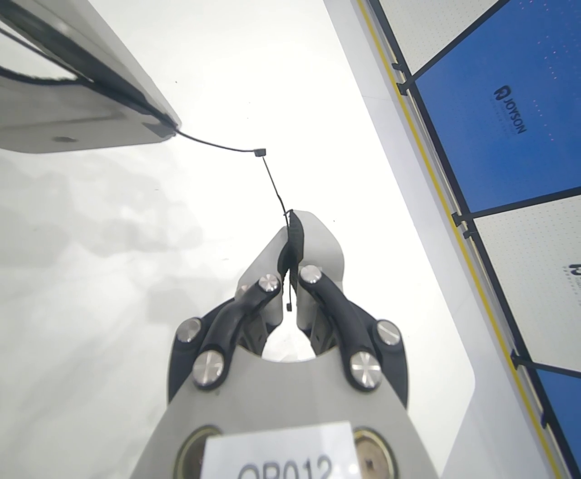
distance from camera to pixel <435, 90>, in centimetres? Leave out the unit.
219.6
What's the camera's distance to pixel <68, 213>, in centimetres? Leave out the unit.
17.3
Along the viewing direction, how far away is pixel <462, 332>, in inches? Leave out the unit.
64.5
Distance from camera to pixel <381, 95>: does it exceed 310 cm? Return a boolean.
false
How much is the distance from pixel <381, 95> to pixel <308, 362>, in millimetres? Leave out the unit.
2553
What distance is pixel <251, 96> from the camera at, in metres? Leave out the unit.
0.307
